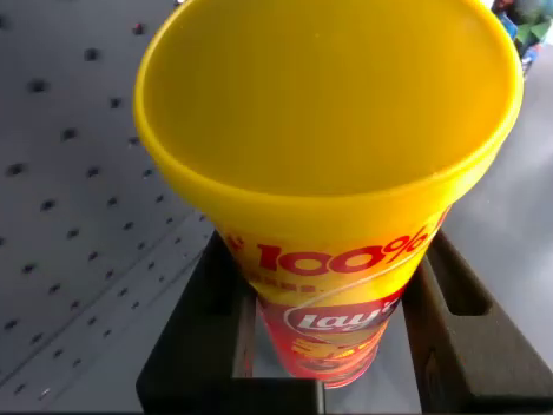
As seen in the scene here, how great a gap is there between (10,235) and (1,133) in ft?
0.19

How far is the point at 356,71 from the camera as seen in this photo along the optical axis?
61 mm

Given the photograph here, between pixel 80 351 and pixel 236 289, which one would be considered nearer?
pixel 236 289

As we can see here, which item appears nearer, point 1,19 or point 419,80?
point 419,80

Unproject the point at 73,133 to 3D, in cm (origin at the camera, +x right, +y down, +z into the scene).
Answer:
(-11.1, -4.0, 22.0)

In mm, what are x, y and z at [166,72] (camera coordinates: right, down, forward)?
(-18, -22, 65)

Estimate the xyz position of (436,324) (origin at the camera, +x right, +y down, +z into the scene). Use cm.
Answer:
(3.2, 2.3, 7.5)

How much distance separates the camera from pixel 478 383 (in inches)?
2.41

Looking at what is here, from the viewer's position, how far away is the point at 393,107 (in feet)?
0.19

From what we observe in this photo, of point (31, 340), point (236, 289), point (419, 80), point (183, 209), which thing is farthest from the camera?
point (183, 209)

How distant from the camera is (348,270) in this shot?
0.07 metres

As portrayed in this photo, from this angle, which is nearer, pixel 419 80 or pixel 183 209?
pixel 419 80

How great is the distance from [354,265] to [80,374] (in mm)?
297

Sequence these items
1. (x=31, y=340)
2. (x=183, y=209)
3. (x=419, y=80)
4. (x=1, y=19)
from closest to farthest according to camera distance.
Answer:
1. (x=419, y=80)
2. (x=1, y=19)
3. (x=31, y=340)
4. (x=183, y=209)

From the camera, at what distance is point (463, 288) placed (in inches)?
3.20

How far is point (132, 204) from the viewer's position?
0.27m

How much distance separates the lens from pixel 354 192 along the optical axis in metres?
0.05

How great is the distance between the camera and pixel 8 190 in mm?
206

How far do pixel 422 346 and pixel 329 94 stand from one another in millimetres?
59

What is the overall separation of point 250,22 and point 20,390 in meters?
0.29

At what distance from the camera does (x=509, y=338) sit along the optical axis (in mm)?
69

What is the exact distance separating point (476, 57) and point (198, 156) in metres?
0.05
